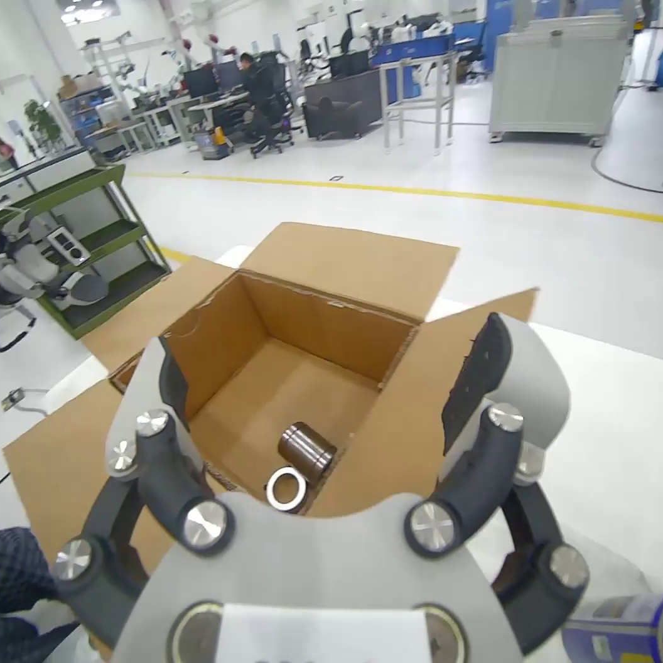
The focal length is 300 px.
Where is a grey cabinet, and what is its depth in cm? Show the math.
Location: (552, 81)
Opposite edges: (492, 75), (622, 78)
Span in the image = √((622 − 492)² + (78 − 75)²) = 130 px
Physical span ≈ 102.9 cm
Depth = focal length × physical span / span in the image = 300 × 102.9 / 130 = 237.5 cm
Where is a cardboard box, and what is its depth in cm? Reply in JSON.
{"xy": [324, 333], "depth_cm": 45.1}
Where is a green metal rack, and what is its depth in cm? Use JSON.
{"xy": [115, 241], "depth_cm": 160.5}
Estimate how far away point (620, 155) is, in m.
2.202
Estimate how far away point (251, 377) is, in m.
0.516
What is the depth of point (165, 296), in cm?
46.6
